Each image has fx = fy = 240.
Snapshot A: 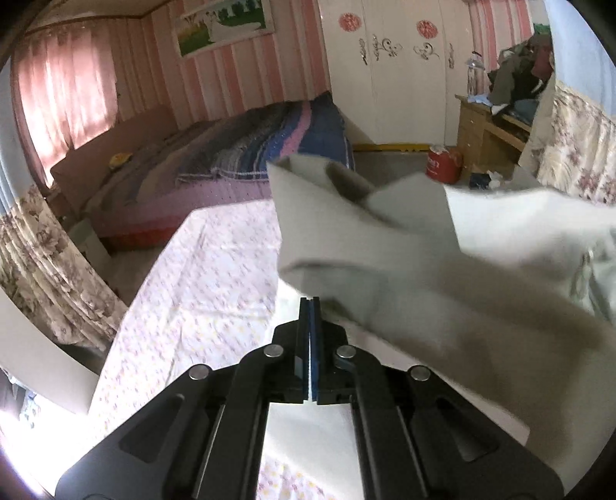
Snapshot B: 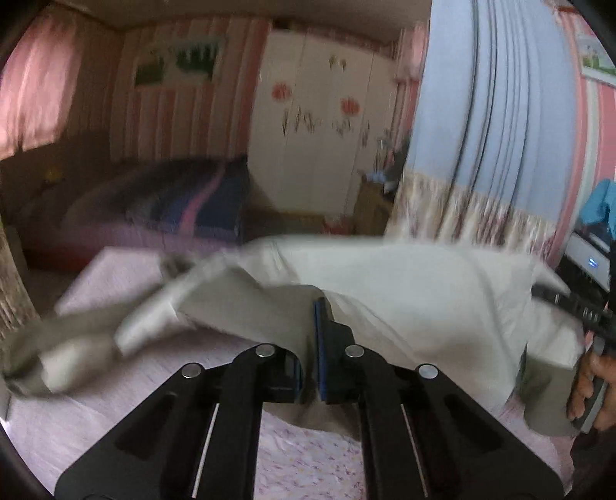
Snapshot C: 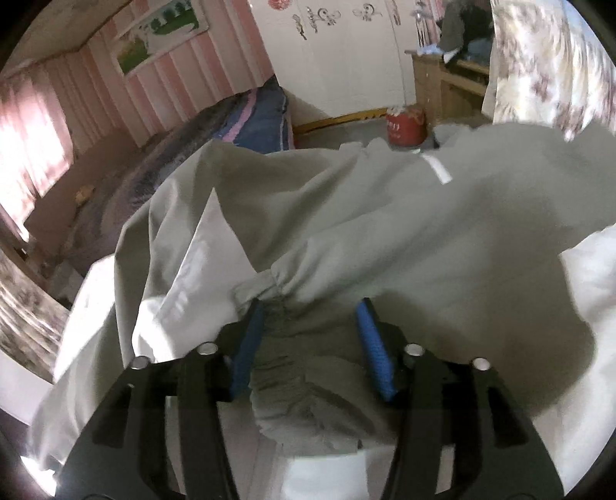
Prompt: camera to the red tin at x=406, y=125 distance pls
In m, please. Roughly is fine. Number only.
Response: 1.5

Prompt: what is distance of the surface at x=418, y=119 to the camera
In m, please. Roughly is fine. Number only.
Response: 1.5

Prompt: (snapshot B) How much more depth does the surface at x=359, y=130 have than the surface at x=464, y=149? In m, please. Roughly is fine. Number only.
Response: 1.9

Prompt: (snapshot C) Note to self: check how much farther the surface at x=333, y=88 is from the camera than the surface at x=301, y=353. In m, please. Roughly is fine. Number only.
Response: 1.8

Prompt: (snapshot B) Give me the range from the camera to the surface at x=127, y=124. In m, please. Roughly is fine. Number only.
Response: 2.2

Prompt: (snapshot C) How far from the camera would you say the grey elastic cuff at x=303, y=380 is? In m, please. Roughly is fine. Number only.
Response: 0.1

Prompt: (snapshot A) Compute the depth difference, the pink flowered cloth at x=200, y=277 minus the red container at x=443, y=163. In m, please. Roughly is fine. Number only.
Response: -1.4

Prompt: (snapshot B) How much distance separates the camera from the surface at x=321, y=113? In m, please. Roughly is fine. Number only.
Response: 2.3

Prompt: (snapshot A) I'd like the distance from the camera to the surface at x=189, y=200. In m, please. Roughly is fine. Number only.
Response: 1.2

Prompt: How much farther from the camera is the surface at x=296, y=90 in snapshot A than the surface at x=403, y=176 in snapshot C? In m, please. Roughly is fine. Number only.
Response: 2.2

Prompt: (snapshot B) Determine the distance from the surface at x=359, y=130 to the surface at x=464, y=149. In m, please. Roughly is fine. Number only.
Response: 2.2

